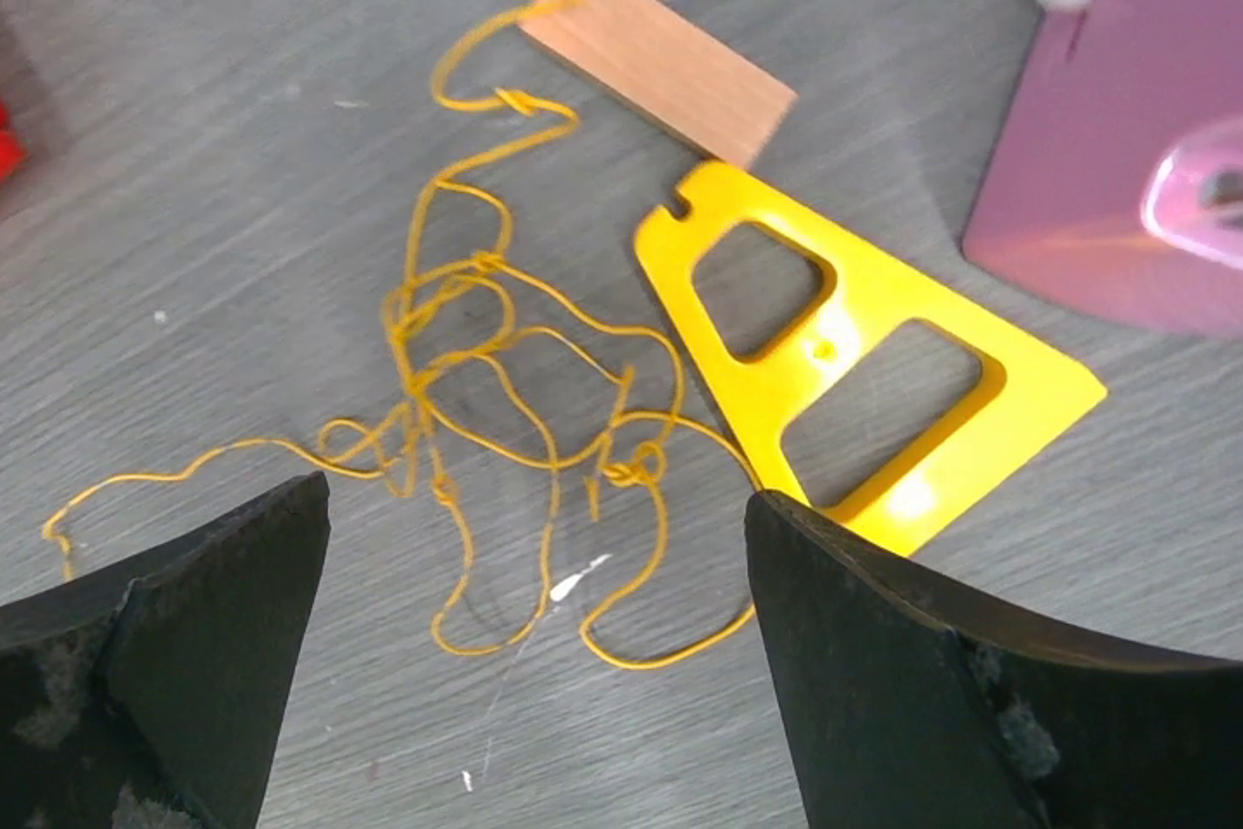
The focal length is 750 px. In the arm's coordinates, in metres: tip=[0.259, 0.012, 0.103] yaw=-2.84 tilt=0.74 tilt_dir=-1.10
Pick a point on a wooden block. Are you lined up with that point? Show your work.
Wooden block: pixel (627, 42)
Going straight down, the gripper lands at: (582, 427)
Error right in the picture ≈ 0.013 m
Error up in the picture ≈ 0.110 m
Picture right, in the arm's axes = (cos(yaw), sin(yaw)) = (cos(-2.84), sin(-2.84)) = (-0.955, -0.297)
Picture up, in the arm's axes = (-sin(yaw), cos(yaw)) = (0.297, -0.955)
Move = error right × picture right + error up × picture up = 0.013 × (-0.955, -0.297) + 0.110 × (0.297, -0.955) = (0.020, -0.109) m
Target = tip + move = (0.259, 0.012) + (0.020, -0.109) = (0.279, -0.097) m
Length of the move = √(0.020² + (-0.109)²) = 0.111 m
Lined up (within 0.02 m)? 0.111 ≥ 0.02, so no
